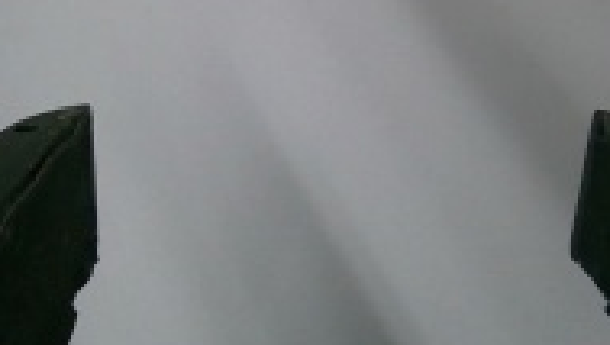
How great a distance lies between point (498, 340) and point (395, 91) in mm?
63

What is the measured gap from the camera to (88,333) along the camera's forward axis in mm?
162

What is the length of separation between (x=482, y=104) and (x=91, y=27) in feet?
0.350

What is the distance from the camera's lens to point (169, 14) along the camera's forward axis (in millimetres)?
189

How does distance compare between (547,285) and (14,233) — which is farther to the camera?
(547,285)

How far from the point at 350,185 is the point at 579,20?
2.91 inches

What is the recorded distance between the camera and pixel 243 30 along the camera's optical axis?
186 mm

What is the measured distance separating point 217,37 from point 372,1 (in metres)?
0.043

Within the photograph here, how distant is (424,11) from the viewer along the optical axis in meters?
0.185

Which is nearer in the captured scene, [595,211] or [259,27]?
[595,211]

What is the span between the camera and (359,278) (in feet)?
0.532

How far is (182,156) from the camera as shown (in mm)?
175

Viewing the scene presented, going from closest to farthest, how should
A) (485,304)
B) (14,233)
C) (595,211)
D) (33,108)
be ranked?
(14,233) → (595,211) → (485,304) → (33,108)

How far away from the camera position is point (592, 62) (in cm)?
17.7

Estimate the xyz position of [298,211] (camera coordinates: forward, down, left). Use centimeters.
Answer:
(16.8, 0.9, 0.2)

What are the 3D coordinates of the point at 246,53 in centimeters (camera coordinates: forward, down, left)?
(18.4, -3.2, 1.6)

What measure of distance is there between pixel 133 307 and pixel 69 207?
0.080 metres

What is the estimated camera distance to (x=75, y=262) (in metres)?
0.091

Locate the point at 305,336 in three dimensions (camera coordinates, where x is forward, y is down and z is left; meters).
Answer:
(0.159, 0.036, 0.000)

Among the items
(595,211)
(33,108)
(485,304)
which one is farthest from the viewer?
(33,108)

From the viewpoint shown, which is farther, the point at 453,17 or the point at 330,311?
the point at 453,17

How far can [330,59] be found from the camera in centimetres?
18.2

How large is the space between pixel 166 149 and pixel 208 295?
0.038 m
